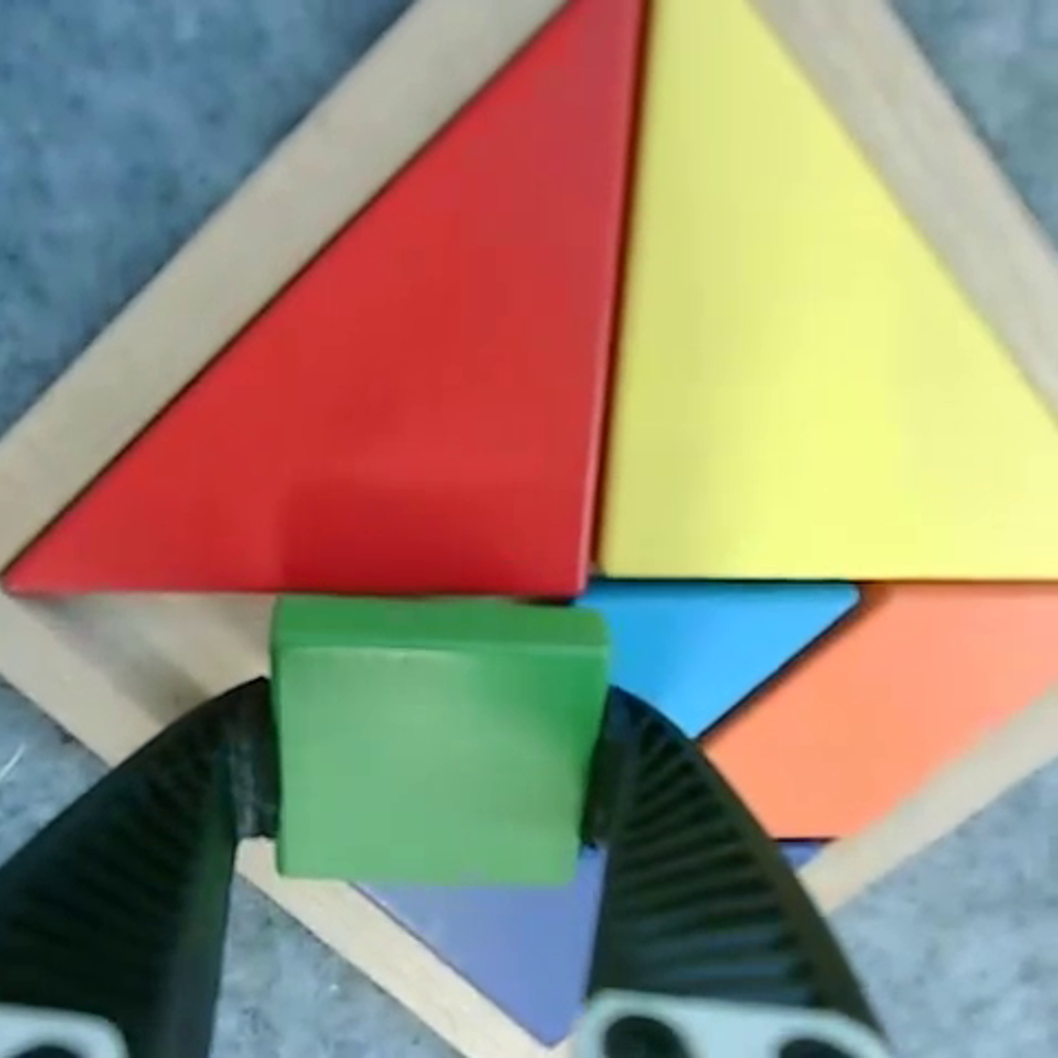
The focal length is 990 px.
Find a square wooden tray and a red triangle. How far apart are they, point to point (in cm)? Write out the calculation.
Square wooden tray: pixel (113, 662), depth ≈ 11.9 cm
Red triangle: pixel (391, 439), depth ≈ 10.8 cm
Gap across the image ≈ 4.2 cm
Depth gap = 11.9 − 10.8 = 1.1 cm
Straight-line distance = √(gap across the image² + depth gap²) = √(4.2² + 1.1²) = 4.3 cm
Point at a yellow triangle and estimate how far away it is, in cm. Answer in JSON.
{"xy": [827, 417], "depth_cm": 10.8}
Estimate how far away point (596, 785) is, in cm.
11.1
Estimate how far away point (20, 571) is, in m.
0.114
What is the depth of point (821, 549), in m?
0.114
